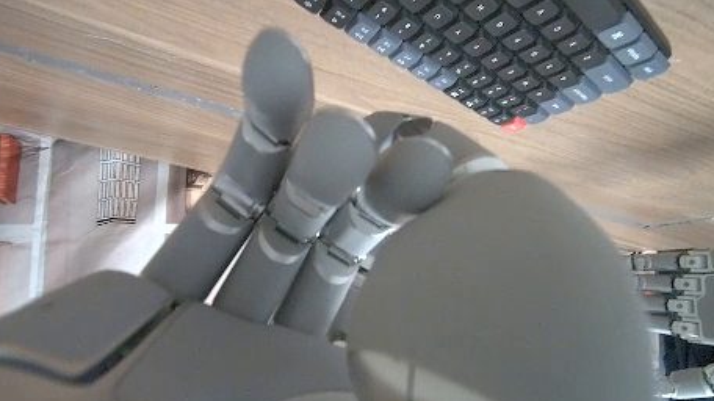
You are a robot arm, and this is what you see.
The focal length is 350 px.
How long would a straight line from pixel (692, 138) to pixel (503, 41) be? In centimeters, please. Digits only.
27.4
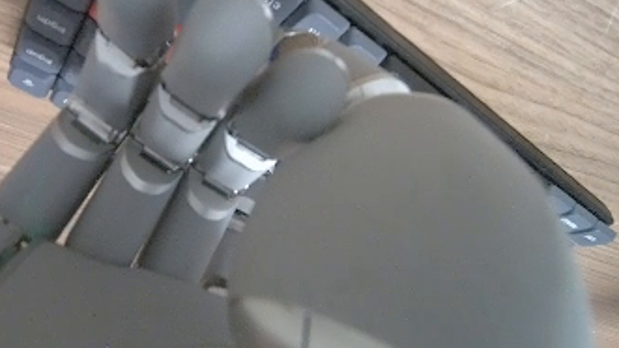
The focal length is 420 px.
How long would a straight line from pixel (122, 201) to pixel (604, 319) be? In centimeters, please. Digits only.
48.8
